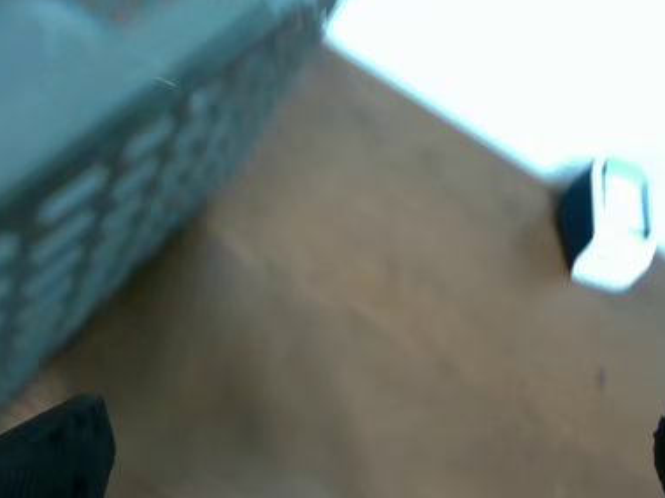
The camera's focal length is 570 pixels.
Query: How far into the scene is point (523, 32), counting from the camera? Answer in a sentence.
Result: Point (523, 32) sits about 599 mm away.
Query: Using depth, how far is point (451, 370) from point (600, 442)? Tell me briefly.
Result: Straight line: 154 mm.
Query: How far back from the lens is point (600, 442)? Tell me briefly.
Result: Close to 487 mm.
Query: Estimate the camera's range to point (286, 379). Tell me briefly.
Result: About 409 mm.
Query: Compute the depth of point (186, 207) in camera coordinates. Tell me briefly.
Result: Approximately 396 mm.
